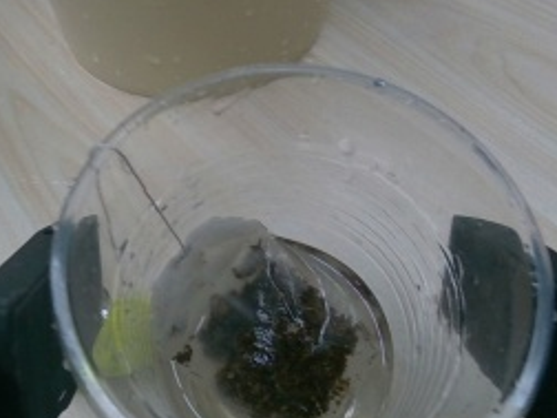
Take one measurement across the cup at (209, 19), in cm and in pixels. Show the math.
True size ≈ 11.6 cm
Edges: (58, 19), (321, 19)
Apparent size = 321 − 58 = 263 px
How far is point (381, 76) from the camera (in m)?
0.221
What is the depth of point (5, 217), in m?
0.183
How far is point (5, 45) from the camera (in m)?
0.238
